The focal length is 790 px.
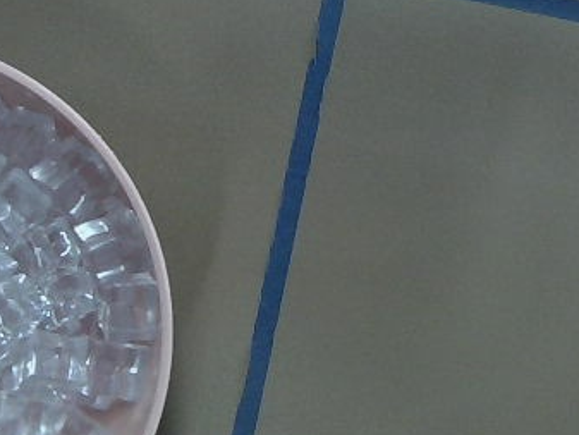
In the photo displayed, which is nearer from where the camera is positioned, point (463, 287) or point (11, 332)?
point (11, 332)

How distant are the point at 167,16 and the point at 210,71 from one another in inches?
1.25

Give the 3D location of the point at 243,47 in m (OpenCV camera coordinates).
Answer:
(-0.021, -0.078, 0.359)

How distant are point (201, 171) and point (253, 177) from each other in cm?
2.4

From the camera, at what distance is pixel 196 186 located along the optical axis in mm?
363

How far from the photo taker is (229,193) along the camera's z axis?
363 millimetres

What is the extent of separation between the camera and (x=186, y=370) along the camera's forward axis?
0.367m

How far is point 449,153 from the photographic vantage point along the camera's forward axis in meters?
0.361

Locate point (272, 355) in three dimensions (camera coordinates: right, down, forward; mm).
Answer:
(-8, 63, 367)

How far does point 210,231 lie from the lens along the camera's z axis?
364 millimetres

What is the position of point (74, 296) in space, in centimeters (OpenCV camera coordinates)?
(-8.4, 3.1, 31.4)

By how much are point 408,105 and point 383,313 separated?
96 millimetres

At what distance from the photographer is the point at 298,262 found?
0.364 meters

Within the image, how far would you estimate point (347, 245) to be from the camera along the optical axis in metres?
0.364

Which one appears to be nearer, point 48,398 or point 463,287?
point 48,398

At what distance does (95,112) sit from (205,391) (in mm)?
137

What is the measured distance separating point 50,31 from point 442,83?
180 millimetres

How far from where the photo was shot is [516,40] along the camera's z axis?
35.8 cm

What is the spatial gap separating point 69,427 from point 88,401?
12 millimetres

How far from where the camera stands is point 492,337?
365 mm

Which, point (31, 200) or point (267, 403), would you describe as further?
point (267, 403)
